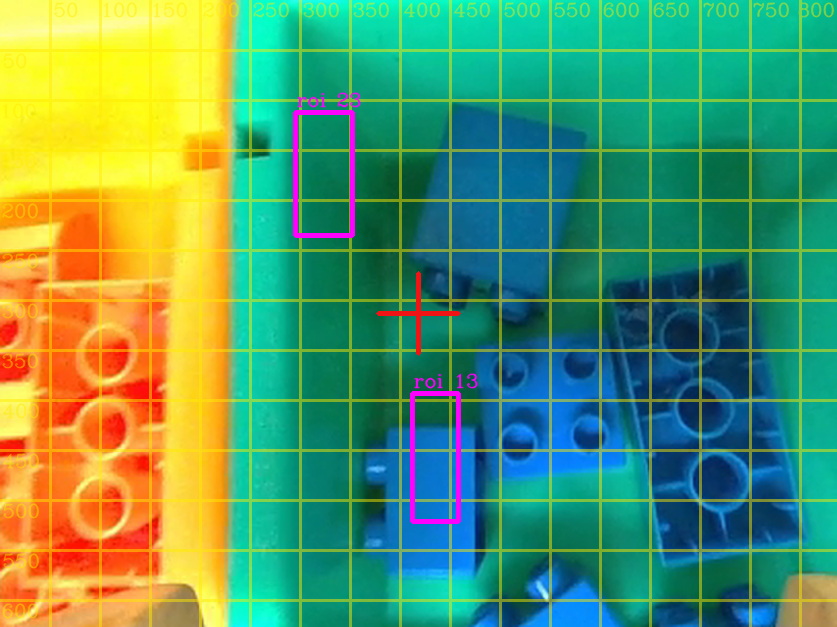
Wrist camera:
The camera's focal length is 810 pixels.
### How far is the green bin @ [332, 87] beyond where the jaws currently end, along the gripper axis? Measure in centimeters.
10.0

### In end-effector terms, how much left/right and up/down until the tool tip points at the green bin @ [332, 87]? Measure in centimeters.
3.1 to the left; 4.4 up

